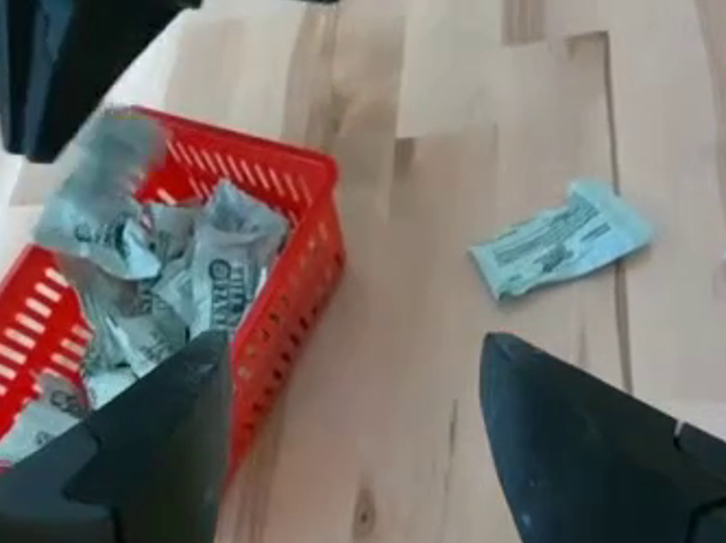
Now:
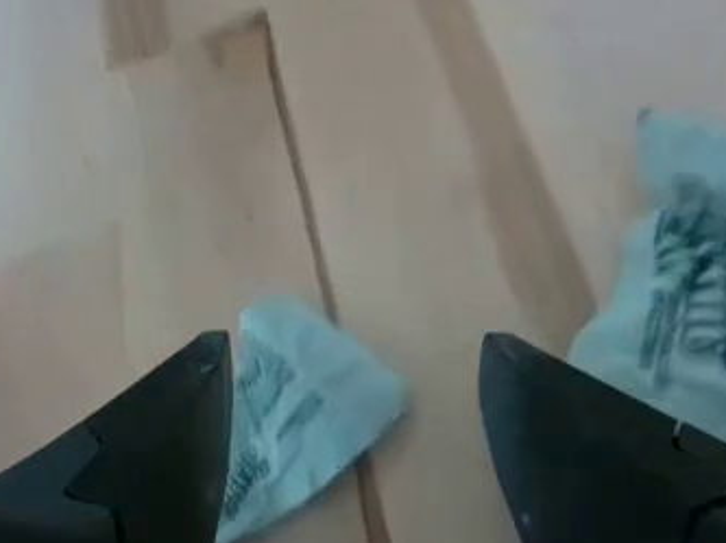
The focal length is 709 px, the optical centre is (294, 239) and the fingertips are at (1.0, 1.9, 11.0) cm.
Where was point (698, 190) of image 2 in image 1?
out of view
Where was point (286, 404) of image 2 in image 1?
[591, 226]
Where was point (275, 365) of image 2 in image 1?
[588, 207]
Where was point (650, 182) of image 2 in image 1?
out of view
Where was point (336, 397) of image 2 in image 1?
[617, 228]
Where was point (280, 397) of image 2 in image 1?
[588, 222]
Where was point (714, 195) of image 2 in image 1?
out of view
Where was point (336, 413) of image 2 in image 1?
[616, 235]
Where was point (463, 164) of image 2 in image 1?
[710, 137]
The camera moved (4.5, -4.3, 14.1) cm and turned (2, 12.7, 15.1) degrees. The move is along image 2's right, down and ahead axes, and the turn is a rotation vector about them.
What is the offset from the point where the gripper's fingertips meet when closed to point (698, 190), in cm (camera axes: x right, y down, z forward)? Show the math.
Match in image 1: out of view, so can't triangulate
Depth ≈ 11.1 cm
Right of the camera = (x - centre x) × depth / focal length = (698 - 294) × 11.1 / 709 = 6.3 cm
Down from the camera = (y - centre y) × depth / focal length = (190 - 239) × 11.1 / 709 = -0.8 cm
Offset = (right, down, depth) - fingertips = (6.3, -0.8, 11.1) - (1.0, 1.9, 11.0) = (5.3, -2.7, 0.1) cm
Between the fingers? no
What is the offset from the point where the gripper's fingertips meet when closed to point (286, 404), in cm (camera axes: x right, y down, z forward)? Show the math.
Match in image 1: (591, 226)
Lens distortion: small
Corrected for the turn = (591, 226) rotated by (-2, -12.7, -15.1) degrees = (411, 198)
Disparity in y = 198 - 404 = -206 px
Pixels from centre = 198 - 239 = -41 px
Depth = (focal length × move down - pixels from centre × move ahead) / disparity = (709 × (-4.3) - (-41) × 14.1) / (-206) = (-3048.7 - (-578.1)) / (-206) = -2470.6 / (-206) = 12.0 cm
Right of the camera = (x - centre x) × depth / focal length = (286 - 294) × 12.0 / 709 = -0.1 cm
Down from the camera = (y - centre y) × depth / focal length = (404 - 239) × 12.0 / 709 = 2.8 cm
Offset = (right, down, depth) - fingertips = (-0.1, 2.8, 12.0) - (1.0, 1.9, 11.0) = (-1.1, 0.9, 1.0) cm
Between the fingers? maybe
